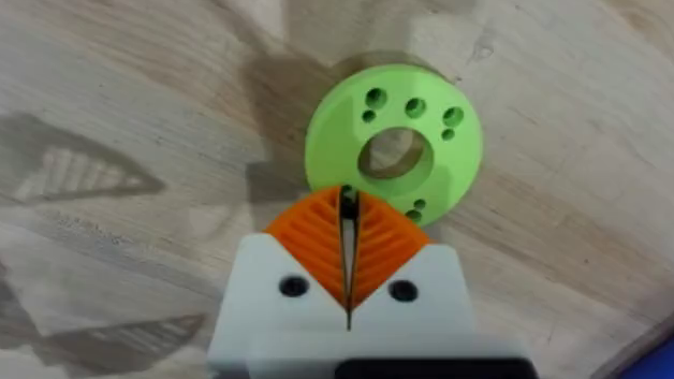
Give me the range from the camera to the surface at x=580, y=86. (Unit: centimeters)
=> About 21.4cm.
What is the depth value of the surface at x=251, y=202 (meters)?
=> The depth is 0.226m.
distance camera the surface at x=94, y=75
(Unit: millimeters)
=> The surface at x=94, y=75 sits about 186mm away.
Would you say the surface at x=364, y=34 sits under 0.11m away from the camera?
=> No.
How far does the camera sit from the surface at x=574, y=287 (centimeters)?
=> Approximately 28.6cm.
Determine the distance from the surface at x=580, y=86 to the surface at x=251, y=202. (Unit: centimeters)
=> About 19.5cm apart.
